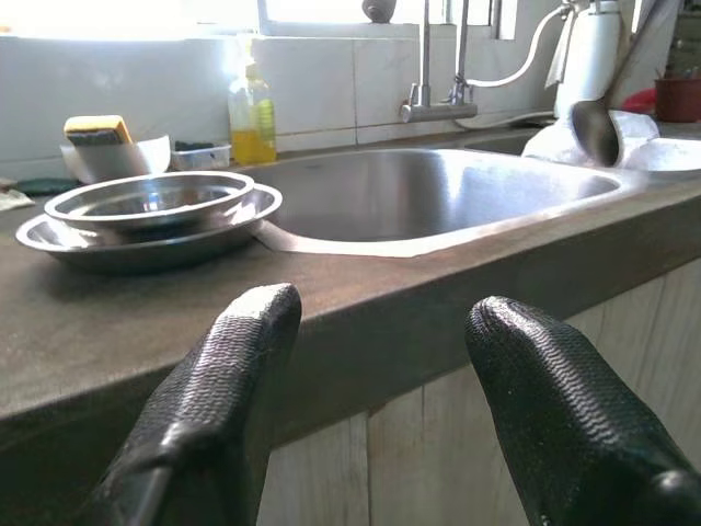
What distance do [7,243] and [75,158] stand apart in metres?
0.216

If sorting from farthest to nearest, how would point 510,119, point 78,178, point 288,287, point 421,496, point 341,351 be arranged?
point 510,119 > point 78,178 > point 421,496 > point 341,351 > point 288,287

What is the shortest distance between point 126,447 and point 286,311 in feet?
0.130

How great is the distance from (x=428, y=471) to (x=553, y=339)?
0.335 meters

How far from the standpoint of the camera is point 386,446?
0.328 metres

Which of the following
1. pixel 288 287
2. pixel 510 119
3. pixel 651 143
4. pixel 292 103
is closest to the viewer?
pixel 288 287

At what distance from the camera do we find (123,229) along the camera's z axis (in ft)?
0.899

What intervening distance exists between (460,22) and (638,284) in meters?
0.579

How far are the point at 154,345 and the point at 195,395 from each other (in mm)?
174

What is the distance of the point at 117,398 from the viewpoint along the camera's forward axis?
19.3 centimetres

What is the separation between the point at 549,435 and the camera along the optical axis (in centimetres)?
6.8

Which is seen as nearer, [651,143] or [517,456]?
[517,456]

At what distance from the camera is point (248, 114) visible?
67.8cm

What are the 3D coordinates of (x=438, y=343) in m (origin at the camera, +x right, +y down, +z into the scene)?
(0.053, 0.054, 0.287)

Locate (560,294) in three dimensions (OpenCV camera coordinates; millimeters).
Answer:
(158, 27, 346)

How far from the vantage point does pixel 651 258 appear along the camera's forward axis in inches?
16.30

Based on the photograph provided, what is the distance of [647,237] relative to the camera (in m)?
0.400

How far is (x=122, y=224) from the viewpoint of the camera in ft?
0.887

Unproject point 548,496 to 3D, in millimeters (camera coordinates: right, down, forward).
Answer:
(29, 36, 67)

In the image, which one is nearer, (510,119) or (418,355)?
(418,355)

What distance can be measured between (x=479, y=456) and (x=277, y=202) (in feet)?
0.941

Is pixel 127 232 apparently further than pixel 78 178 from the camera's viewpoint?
No

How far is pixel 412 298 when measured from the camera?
0.866 ft
